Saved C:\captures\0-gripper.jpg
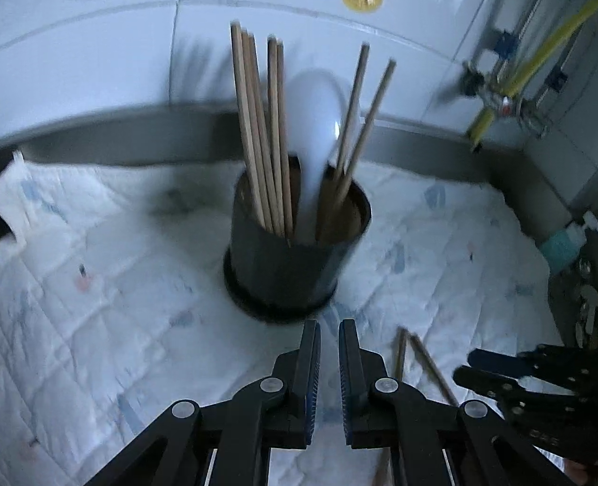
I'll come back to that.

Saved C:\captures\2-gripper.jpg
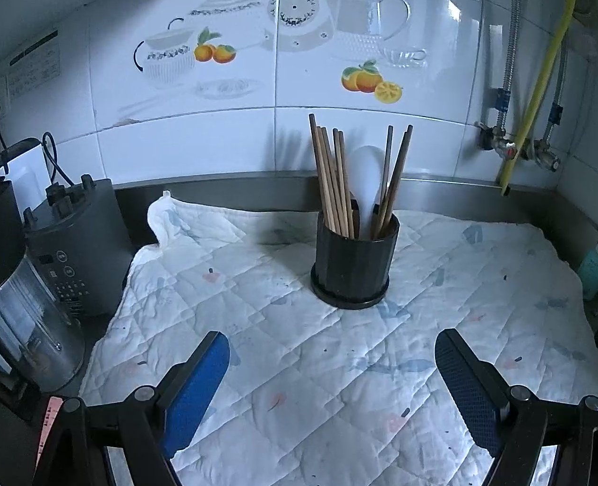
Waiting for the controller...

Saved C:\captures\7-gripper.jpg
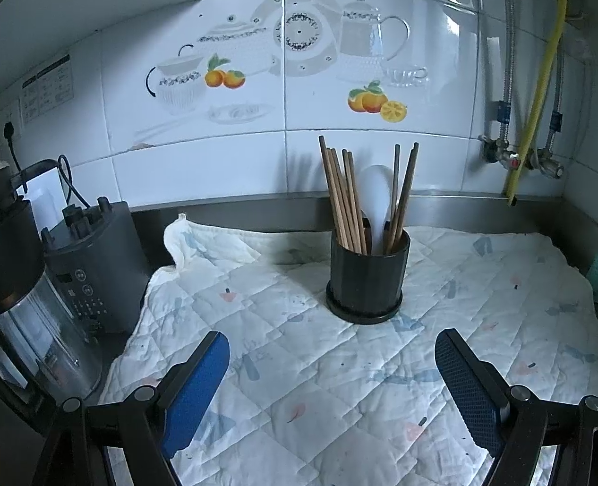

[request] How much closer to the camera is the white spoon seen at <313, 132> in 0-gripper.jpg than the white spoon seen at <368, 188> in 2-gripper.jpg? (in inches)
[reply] 6.2 in
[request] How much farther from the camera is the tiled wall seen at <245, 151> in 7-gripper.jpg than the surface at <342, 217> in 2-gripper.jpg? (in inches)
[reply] 2.9 in
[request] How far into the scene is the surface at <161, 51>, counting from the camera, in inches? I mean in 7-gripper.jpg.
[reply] 14.1 in
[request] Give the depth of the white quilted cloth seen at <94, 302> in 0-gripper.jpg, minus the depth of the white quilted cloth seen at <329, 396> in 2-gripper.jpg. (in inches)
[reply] -2.1 in
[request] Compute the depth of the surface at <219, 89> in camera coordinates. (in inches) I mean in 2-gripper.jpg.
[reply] 15.5 in
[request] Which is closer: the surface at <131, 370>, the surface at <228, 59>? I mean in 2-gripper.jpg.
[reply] The surface at <131, 370>
